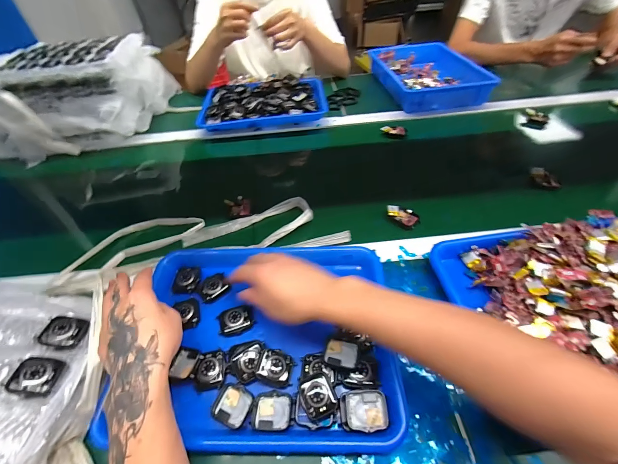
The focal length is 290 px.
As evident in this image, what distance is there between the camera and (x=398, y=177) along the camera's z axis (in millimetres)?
1643

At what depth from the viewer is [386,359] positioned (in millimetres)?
333

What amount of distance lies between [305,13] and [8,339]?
3.333 ft

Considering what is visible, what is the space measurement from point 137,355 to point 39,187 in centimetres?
82.8

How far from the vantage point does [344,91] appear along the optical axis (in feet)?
2.799

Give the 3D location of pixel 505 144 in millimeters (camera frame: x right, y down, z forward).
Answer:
(844, -374, 1248)

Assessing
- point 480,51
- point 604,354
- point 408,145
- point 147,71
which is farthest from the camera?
point 408,145

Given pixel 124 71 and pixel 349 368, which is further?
pixel 124 71

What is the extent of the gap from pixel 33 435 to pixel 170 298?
0.602ft

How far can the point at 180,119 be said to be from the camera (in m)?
0.873

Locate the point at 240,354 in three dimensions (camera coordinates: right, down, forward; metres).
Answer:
(-0.082, 0.147, 0.349)

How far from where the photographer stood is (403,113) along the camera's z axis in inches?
29.90

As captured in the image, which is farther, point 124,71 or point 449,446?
point 124,71

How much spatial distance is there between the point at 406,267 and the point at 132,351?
1.199ft

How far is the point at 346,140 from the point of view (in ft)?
2.471

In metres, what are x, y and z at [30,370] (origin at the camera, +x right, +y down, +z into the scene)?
(-0.286, 0.142, 0.298)

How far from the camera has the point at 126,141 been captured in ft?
2.412

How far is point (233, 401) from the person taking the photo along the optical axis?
33.4 centimetres

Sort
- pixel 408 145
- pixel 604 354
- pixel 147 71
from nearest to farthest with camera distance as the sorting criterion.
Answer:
pixel 604 354 → pixel 147 71 → pixel 408 145

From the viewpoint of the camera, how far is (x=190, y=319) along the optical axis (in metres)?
0.393

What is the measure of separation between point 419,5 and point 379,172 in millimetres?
1565

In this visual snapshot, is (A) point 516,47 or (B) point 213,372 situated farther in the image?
(A) point 516,47

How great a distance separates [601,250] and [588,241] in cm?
1.6
